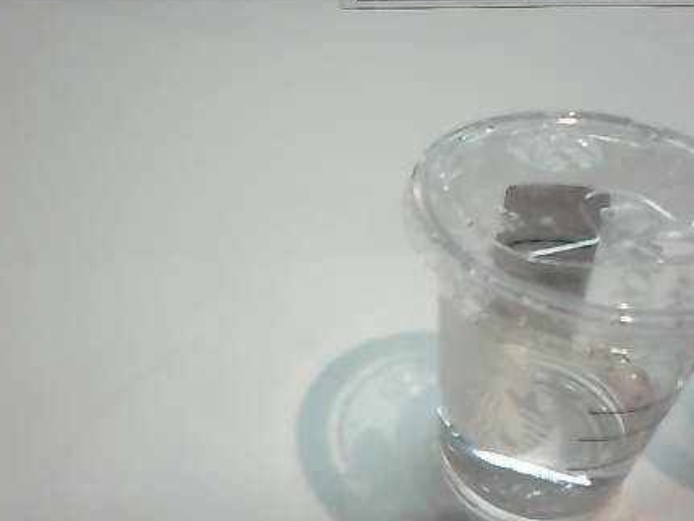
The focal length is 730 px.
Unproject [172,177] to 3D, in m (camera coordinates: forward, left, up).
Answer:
(0.393, 0.093, 0.044)

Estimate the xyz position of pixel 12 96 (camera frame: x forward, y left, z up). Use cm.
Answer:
(46.3, 21.1, 10.3)

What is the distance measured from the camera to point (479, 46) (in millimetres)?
549

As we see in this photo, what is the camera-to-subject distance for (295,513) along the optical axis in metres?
0.236

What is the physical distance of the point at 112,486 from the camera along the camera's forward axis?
0.794 ft

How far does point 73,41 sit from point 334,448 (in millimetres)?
407

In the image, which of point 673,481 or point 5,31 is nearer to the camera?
point 673,481

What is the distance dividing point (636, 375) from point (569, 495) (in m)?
0.057

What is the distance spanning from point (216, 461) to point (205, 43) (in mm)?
371

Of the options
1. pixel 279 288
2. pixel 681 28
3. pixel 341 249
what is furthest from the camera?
pixel 681 28

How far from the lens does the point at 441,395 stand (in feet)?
0.745

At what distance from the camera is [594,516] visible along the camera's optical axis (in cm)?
23.6

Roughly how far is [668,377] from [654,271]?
28mm

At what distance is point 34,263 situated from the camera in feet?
1.091

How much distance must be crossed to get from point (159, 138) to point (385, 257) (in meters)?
0.166

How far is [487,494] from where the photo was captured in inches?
8.94

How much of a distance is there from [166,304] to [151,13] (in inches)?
13.87

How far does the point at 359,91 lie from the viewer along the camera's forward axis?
483 millimetres

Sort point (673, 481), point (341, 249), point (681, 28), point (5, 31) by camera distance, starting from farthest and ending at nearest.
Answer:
point (681, 28) > point (5, 31) > point (341, 249) > point (673, 481)

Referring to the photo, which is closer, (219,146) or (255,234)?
(255,234)

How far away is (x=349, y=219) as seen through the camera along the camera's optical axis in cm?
36.7

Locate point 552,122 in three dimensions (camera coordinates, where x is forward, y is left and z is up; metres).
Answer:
(0.217, -0.060, 0.040)

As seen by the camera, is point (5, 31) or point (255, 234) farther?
point (5, 31)
